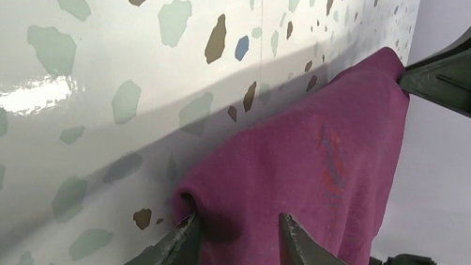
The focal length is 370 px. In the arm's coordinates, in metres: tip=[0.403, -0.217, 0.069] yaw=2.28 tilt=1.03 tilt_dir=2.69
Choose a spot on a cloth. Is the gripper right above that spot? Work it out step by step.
Cloth: pixel (318, 163)
Going straight down, the gripper lands at: (224, 209)
Offset right in the image ~ 0.077 m
Offset up in the image ~ -0.012 m, ignoring height (the point only appears above the landing spot because of the viewpoint)
Image right, in the arm's axes = (cos(yaw), sin(yaw)) = (cos(2.28), sin(2.28)) = (-0.651, 0.759)
Image up, in the arm's axes = (-sin(yaw), cos(yaw)) = (-0.759, -0.651)
Move = offset right * image right + offset up * image up = 0.077 * (-0.651, 0.759) + (-0.012) * (-0.759, -0.651) = (-0.041, 0.066) m
Target = tip + move = (0.403, -0.217) + (-0.041, 0.066) = (0.362, -0.151) m
Distance to move = sqrt((-0.041)**2 + 0.066**2) = 0.078 m
Lined up (within 0.02 m)? 0.078 >= 0.02, so no
